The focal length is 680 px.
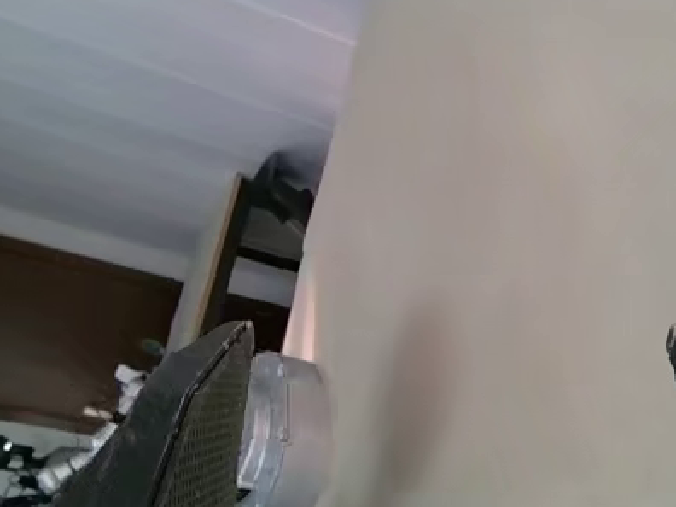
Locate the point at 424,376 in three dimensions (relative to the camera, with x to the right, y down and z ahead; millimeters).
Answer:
(48, 69, 375)

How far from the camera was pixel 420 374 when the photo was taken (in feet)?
1.241

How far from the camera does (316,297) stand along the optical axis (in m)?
0.641

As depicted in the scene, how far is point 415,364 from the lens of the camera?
390 millimetres

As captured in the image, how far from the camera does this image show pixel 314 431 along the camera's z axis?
0.318 m

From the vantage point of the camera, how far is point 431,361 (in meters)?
0.371

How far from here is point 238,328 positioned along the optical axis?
100 millimetres

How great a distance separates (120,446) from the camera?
7.5cm

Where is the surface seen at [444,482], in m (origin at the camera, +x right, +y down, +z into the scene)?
(0.051, 0.109, 0.318)

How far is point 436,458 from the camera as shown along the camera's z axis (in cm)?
33.3

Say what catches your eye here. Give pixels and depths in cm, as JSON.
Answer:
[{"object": "grey assembly", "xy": [282, 444], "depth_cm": 30.5}]
